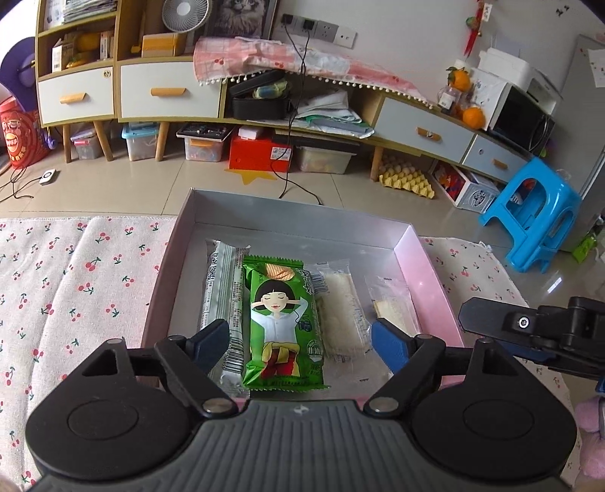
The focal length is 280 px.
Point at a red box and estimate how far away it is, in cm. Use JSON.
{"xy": [261, 151], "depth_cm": 94.2}
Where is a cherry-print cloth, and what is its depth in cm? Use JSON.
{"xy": [76, 280], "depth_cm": 20.4}
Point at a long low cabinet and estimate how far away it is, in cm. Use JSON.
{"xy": [170, 94], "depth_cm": 72.6}
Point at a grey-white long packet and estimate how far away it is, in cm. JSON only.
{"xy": [223, 295], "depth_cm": 20.1}
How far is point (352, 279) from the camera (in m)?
0.287
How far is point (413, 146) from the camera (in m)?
0.991
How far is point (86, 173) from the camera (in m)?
0.808
